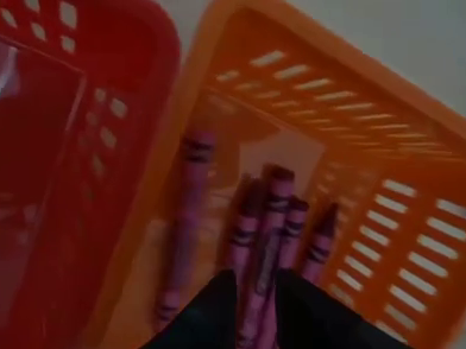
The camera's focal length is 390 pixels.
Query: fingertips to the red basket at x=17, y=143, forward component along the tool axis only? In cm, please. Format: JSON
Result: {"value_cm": 1.8}
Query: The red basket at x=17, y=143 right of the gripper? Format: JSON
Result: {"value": false}
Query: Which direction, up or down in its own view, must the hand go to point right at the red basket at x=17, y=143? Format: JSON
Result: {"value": "up"}
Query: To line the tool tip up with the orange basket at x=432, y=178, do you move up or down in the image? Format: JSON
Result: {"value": "up"}
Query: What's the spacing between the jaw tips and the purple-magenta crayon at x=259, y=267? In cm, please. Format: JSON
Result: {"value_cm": 4.0}
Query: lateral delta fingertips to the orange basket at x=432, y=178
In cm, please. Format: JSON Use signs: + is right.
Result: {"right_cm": 6.3}
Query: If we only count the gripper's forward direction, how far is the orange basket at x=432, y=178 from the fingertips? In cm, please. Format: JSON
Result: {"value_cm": 3.5}
